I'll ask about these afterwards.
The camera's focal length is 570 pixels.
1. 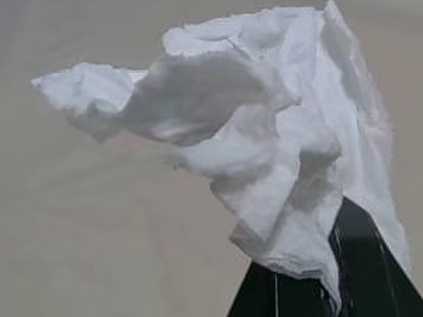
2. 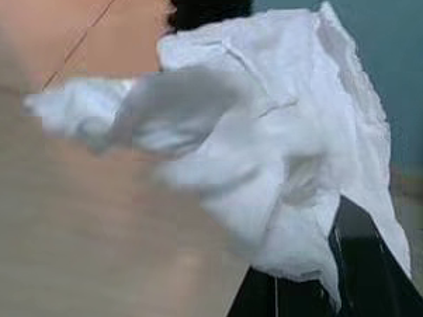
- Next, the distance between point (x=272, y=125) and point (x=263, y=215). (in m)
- That's roughly 0.015 m.
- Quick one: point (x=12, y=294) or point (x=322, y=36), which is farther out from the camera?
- Point (x=12, y=294) is the more distant one.
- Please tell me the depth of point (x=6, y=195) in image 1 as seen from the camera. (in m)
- The camera is 0.574 m from point (x=6, y=195) in image 1.
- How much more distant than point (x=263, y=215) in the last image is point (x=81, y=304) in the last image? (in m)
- Roughly 0.889 m.
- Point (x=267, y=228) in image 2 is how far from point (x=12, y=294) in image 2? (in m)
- I'd say 0.978 m.
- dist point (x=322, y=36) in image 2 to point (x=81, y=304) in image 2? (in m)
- Close to 0.918 m.
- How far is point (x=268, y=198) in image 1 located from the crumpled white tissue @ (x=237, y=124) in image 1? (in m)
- Around 0.011 m, point to point.
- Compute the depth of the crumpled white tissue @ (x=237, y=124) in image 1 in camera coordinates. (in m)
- Maybe 0.076 m.
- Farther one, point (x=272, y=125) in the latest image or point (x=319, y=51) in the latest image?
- Point (x=319, y=51) in the latest image.
